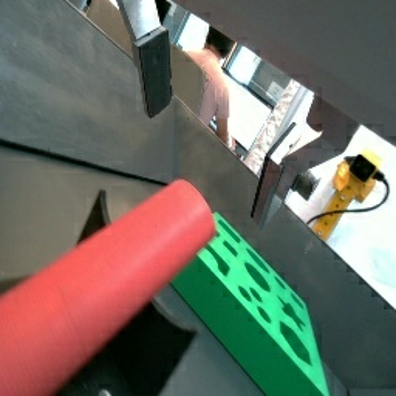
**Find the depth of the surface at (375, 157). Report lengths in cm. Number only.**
52.0

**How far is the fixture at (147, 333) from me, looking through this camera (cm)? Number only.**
17.6

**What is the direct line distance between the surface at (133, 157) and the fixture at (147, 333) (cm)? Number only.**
36.3

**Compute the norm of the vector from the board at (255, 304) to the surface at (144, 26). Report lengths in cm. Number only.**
28.6

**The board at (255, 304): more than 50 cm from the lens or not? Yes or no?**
No

